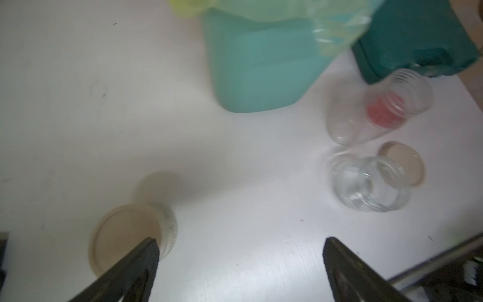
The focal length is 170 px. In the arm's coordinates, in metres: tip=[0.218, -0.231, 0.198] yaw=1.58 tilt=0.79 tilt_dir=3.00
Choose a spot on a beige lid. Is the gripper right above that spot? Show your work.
Beige lid: at (129, 223)
Spot straight below the gripper: (224, 221)
Offset right in the image: about -0.114 m
Offset up in the image: about 0.004 m
Image right, in the arm's axes = (cos(yaw), sin(yaw)) = (cos(1.58), sin(1.58)) = (-0.009, 1.000)
Image up, in the arm's axes = (-sin(yaw), cos(yaw)) = (-1.000, -0.009)
Move = offset right * image right + offset up * image up = -0.114 * (-0.009, 1.000) + 0.004 * (-1.000, -0.009) = (-0.003, -0.114) m
Target = tip + move = (0.218, -0.231) + (-0.003, -0.114) = (0.215, -0.345) m
Distance to move = sqrt((-0.003)^2 + (-0.114)^2) = 0.114 m
Lined up (within 0.02 m)? 0.114 >= 0.02, so no
